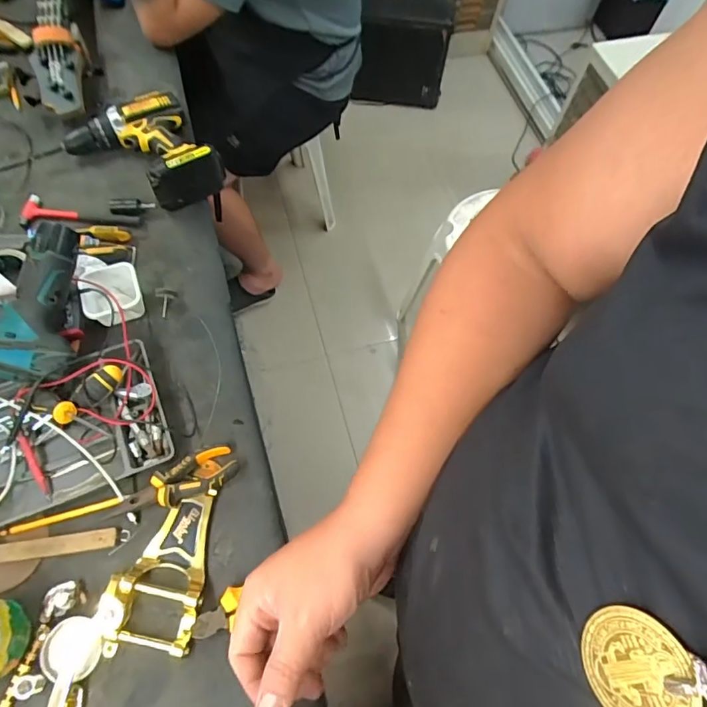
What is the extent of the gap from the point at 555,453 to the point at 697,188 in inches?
4.74

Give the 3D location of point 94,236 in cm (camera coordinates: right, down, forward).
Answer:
(-38.1, -17.3, 72.0)

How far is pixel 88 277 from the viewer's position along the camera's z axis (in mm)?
661

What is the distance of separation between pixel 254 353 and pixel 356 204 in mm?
663

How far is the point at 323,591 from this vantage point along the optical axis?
31.5 centimetres

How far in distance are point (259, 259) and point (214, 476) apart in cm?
101.5

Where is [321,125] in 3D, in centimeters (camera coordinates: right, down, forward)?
(-8.6, -60.7, 130.2)

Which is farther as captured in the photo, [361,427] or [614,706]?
[361,427]

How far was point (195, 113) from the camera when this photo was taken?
1065 mm

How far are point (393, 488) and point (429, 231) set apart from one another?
1.564 m

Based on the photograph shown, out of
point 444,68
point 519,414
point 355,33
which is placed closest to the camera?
point 519,414

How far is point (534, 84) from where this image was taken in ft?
7.358

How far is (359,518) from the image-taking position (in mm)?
340

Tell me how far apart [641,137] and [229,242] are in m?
1.268

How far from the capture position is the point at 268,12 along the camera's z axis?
42.66 inches

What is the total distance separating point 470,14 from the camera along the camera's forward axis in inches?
80.68

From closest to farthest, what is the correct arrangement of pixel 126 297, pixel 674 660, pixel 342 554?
pixel 674 660, pixel 342 554, pixel 126 297

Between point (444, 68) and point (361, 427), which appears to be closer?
point (361, 427)

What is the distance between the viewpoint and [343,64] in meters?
1.209

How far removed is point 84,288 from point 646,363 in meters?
0.653

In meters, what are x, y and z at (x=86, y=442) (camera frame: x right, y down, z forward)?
(-0.322, 0.108, 0.589)

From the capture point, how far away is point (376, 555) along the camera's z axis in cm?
33.0

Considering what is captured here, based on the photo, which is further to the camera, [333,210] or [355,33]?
[333,210]
